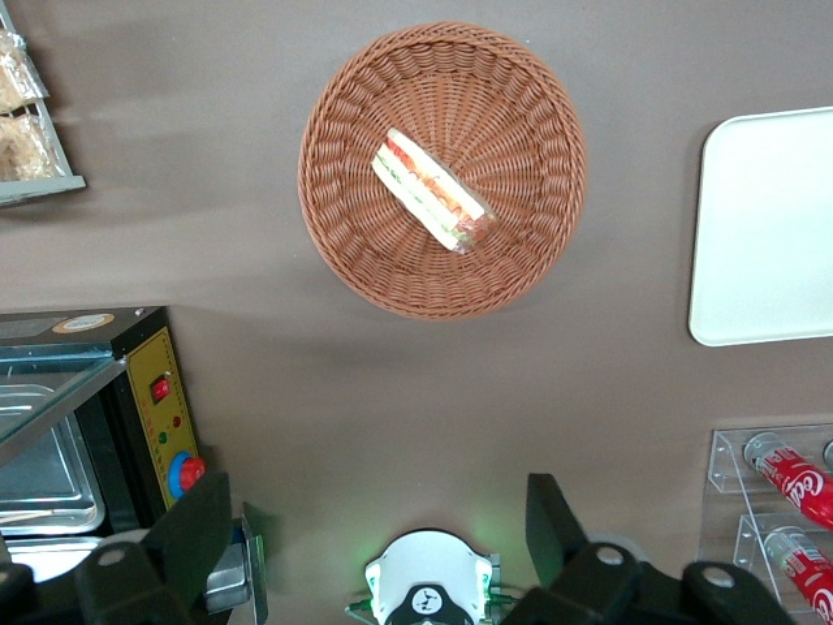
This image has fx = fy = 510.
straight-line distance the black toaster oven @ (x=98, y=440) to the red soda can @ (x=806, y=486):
79.6 cm.
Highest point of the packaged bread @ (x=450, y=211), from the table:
12.6 cm.
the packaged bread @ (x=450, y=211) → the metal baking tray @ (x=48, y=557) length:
61.0 cm.
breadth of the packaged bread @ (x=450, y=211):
5.4 cm.
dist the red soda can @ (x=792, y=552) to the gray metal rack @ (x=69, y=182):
97.0 cm.
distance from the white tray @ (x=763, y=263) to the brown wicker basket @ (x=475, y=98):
38.9 cm.
